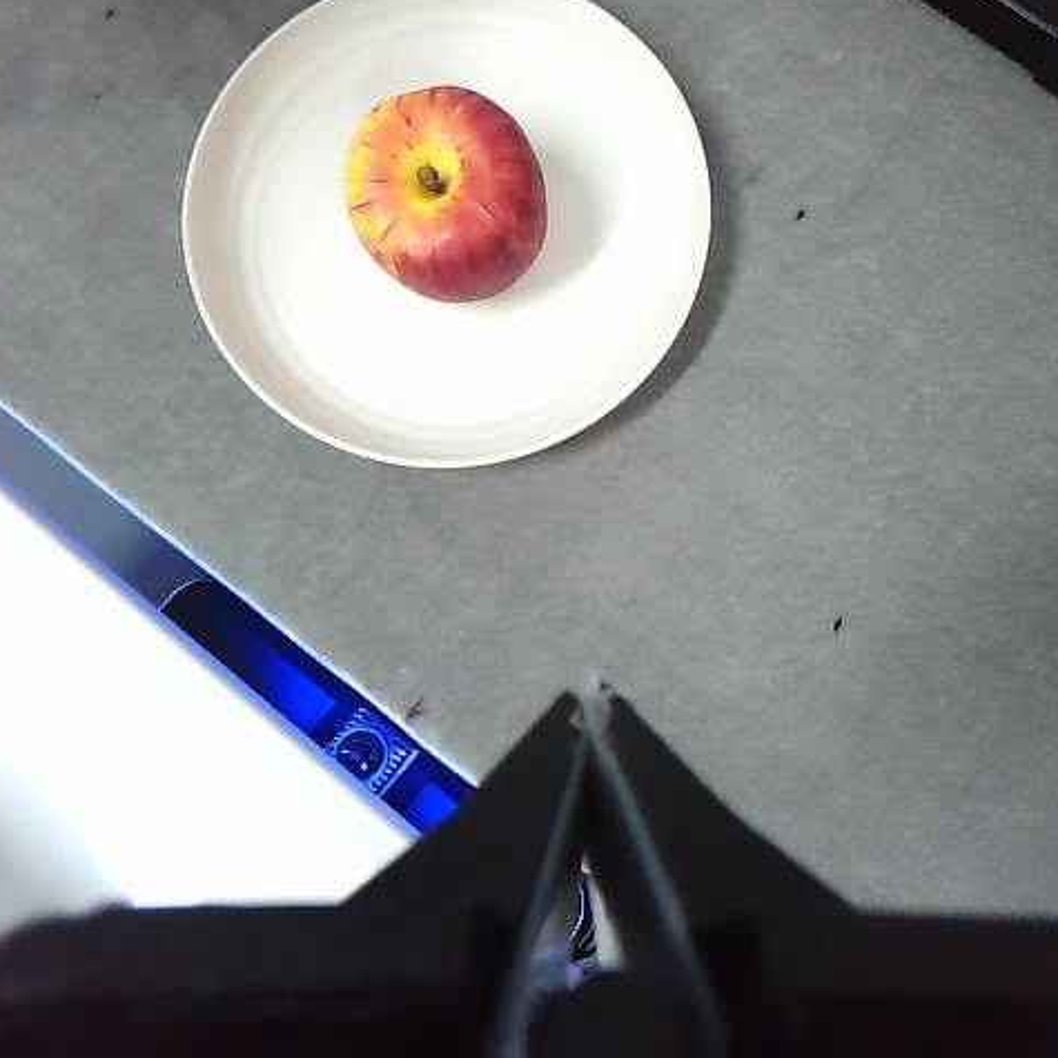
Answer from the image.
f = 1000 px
Jaw opening for the apple at (442, 168)?
[A] 1.6 in
[B] 2.6 in
[C] 1.0 in
Answer: B
What's the depth of the apple at (442, 168) in this frame?
[A] 25.5 in
[B] 13.4 in
[C] 7.1 in
[D] 3.7 in
Answer: B
